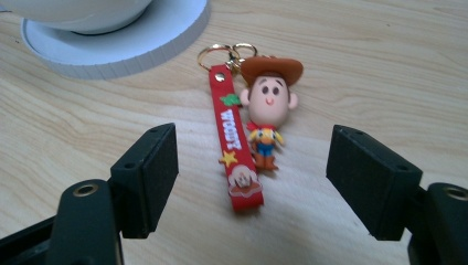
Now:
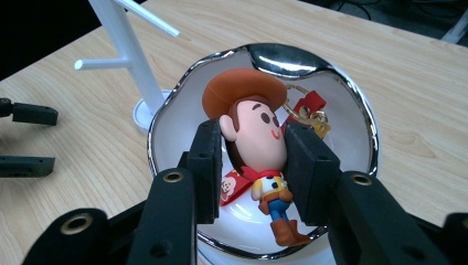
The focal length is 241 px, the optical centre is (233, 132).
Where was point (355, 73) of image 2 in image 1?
out of view
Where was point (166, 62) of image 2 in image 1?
out of view
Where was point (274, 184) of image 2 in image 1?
moved
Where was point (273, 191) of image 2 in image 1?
moved
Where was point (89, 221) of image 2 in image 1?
on the gripper
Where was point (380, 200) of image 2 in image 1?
on the gripper
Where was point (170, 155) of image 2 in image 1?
out of view
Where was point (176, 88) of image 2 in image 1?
out of view
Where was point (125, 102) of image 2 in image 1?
out of view
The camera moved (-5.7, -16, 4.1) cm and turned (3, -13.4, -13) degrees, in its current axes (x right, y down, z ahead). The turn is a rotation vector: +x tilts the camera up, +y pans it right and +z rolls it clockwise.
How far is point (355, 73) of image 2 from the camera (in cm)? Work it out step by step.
In image 1: out of view, so can't triangulate
Estimated depth ≈ 27.9 cm
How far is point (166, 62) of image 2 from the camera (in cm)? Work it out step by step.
In image 1: out of view, so can't triangulate
Estimated depth ≈ 33.5 cm
